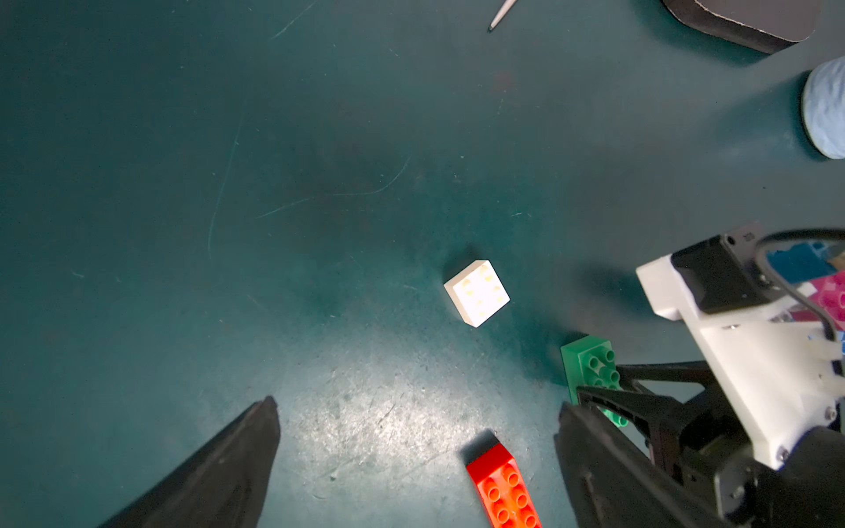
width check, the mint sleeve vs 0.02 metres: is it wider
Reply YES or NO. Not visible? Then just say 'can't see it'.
can't see it
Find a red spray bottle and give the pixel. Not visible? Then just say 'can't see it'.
can't see it
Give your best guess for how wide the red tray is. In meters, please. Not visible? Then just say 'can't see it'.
can't see it
